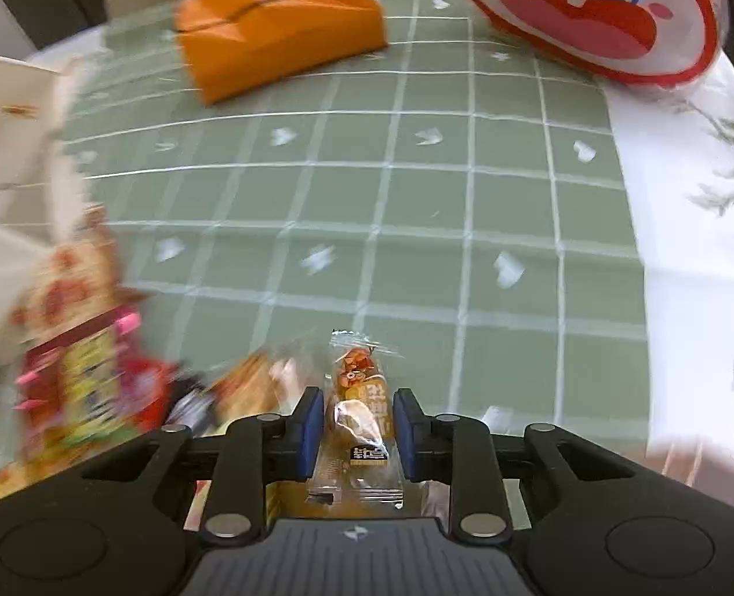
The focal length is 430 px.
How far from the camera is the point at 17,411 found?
22.6 centimetres

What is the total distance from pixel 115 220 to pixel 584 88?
361 mm

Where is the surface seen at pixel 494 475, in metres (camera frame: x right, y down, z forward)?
(0.023, 0.032, 0.070)

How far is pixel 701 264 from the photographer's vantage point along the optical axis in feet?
0.647

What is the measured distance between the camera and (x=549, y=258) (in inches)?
8.47

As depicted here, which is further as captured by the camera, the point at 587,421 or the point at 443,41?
the point at 443,41

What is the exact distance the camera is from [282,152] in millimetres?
275

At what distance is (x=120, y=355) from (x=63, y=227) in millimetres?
152

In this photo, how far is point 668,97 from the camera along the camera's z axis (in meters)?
0.251

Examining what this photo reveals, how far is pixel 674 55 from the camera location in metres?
0.210

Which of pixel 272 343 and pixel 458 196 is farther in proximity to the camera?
pixel 458 196

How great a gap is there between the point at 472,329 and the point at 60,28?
1885 mm

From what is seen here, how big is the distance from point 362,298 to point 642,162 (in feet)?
0.666

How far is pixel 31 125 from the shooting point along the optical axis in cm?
32.1

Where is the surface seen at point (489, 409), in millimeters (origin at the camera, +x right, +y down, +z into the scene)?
(56, 51, 189)

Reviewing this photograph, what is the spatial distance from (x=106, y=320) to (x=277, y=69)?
0.222m

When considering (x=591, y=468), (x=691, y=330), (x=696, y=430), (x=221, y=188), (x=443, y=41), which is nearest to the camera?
(x=591, y=468)

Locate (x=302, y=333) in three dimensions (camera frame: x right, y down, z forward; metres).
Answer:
(-0.033, 0.018, 0.219)

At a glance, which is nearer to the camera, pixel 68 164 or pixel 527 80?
pixel 527 80

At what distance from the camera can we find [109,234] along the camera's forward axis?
0.273m

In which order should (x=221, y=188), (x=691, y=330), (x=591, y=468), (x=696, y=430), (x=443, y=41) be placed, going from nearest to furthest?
1. (x=591, y=468)
2. (x=696, y=430)
3. (x=691, y=330)
4. (x=221, y=188)
5. (x=443, y=41)

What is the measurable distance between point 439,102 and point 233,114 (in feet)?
0.510

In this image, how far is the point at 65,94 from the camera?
1.304 ft
